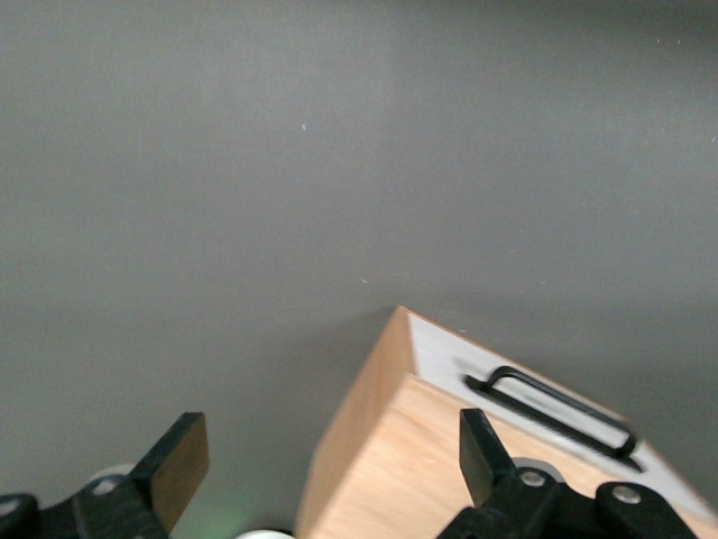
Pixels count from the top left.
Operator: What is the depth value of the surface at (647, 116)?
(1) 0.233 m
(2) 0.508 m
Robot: 2
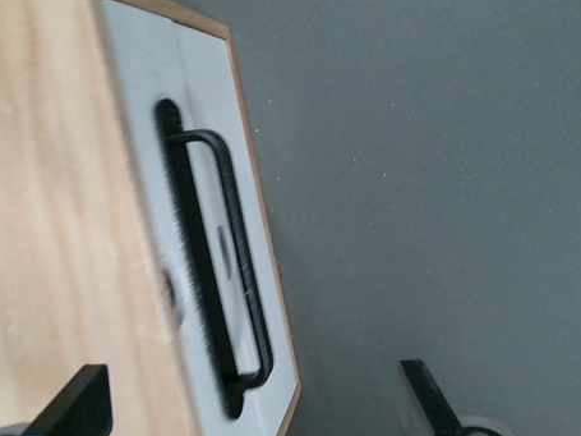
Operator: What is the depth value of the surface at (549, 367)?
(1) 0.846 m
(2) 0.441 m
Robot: 2
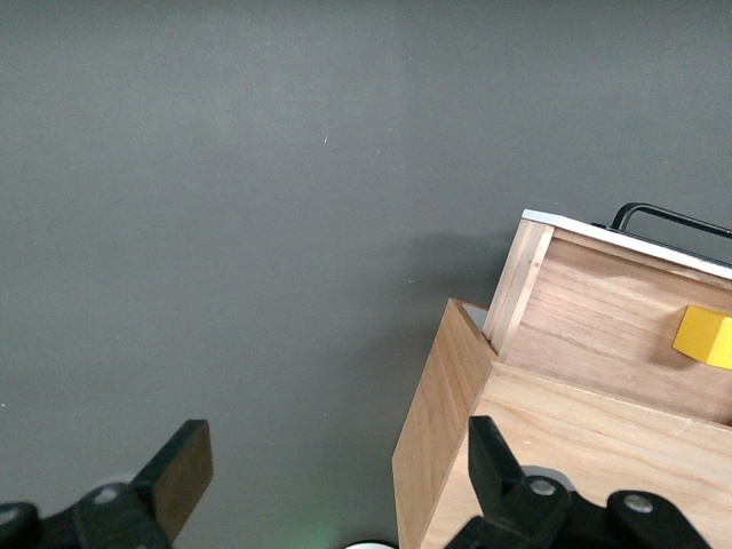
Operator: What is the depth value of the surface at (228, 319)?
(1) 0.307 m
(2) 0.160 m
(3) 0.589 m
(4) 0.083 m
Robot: 3
